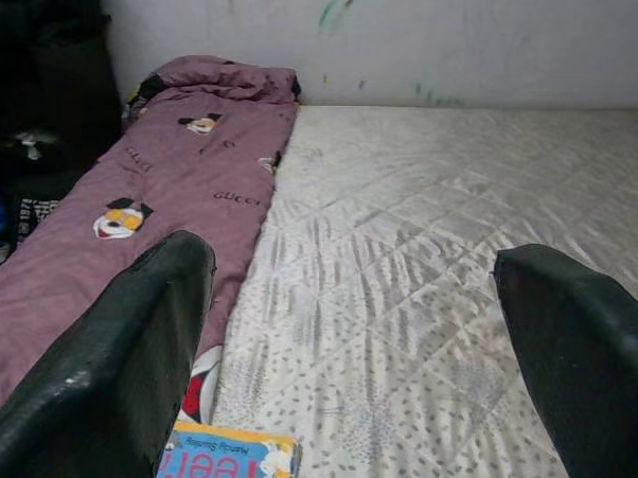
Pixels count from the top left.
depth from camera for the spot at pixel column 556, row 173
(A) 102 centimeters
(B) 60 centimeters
(A)
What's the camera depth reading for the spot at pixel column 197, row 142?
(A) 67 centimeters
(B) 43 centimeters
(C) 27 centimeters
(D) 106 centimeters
(D)
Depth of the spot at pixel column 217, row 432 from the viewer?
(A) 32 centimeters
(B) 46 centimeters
(B)
